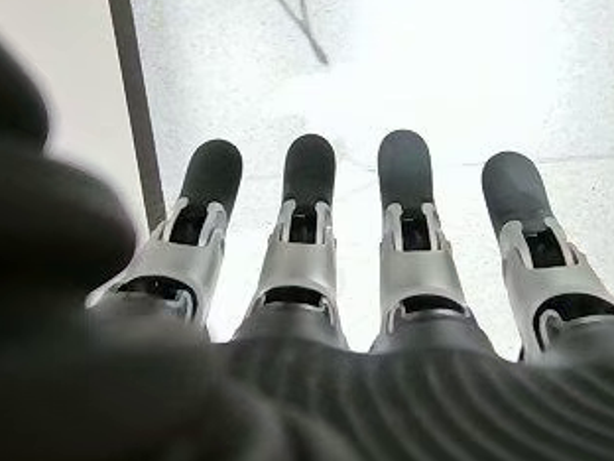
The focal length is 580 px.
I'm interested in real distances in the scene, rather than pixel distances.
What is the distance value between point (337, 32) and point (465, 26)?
121 millimetres

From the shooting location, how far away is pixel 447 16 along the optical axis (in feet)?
1.737

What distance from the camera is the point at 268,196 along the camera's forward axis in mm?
622

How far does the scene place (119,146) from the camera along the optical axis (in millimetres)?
477

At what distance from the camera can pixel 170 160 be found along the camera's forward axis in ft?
2.014

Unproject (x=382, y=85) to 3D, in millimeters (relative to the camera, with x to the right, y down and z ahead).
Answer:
(75, -143, 562)

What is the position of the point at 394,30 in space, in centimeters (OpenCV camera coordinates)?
(8.4, -19.1, 53.9)

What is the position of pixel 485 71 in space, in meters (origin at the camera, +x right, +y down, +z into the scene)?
(0.171, -0.152, 0.547)

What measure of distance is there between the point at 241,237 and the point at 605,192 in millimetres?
378

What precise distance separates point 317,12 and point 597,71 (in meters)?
0.269

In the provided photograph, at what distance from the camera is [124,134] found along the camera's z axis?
1.598 ft

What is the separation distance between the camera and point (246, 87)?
57.5cm

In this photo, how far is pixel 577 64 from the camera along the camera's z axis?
0.535 m

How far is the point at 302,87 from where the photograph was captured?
1.871 ft

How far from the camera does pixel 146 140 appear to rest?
58.6 centimetres
